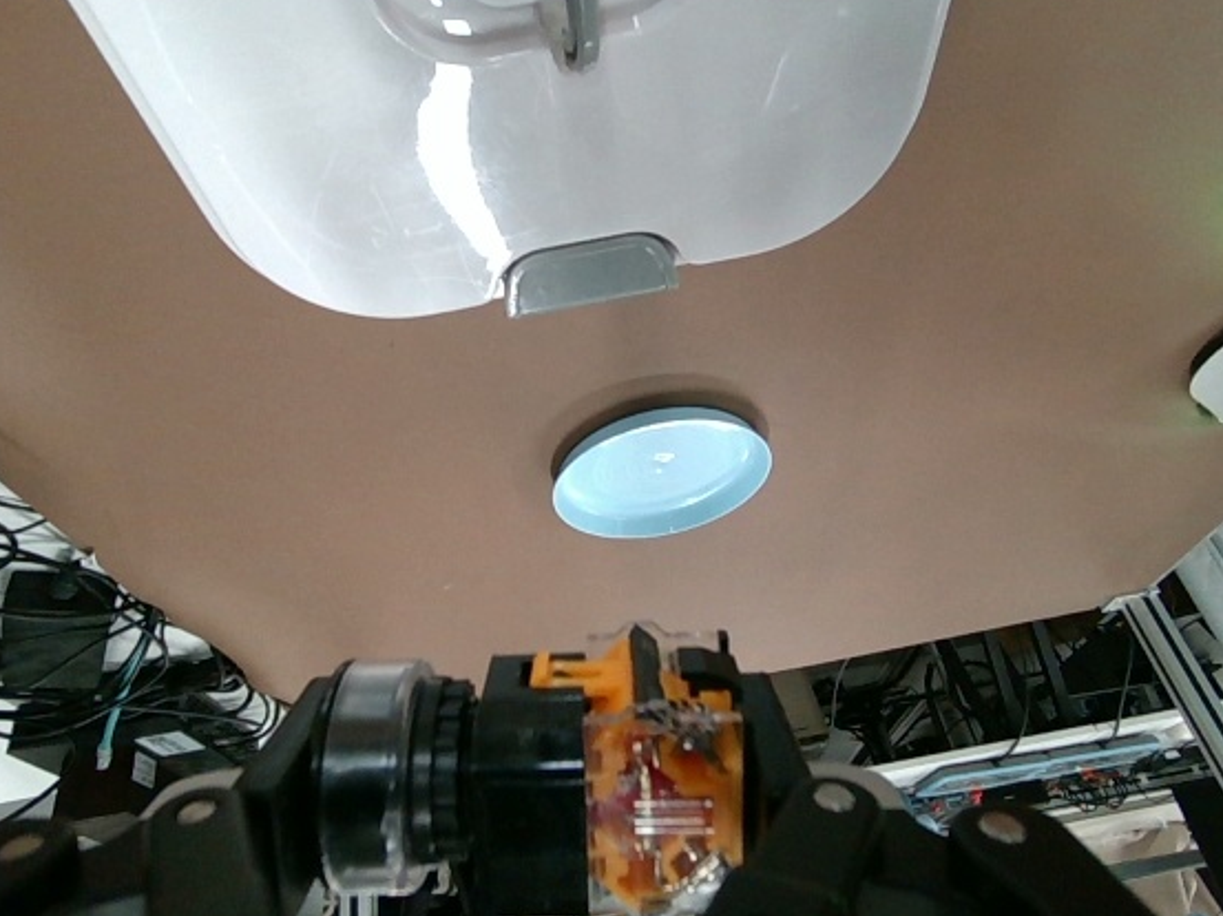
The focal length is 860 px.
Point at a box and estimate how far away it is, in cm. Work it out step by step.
Location: (768, 107)
Edge pixels: (124, 89), (925, 89)
Size in pixels = 925 - 124 = 801 px
Actual size ~ 23.8 cm
Distance from the camera = focal length * actual size / size in pixels = 860 * 23.8 / 801 = 25.6 cm
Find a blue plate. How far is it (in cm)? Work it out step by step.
Location: (662, 474)
Edge pixels: (553, 490), (771, 454)
Size in pixels = sqrt((771 - 553)**2 + (490 - 454)**2) = 221 px
Actual size ~ 18.3 cm
Distance from the camera = focal length * actual size / size in pixels = 860 * 18.3 / 221 = 71.2 cm
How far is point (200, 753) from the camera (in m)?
1.018
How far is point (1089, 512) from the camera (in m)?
0.950
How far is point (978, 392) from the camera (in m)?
0.715
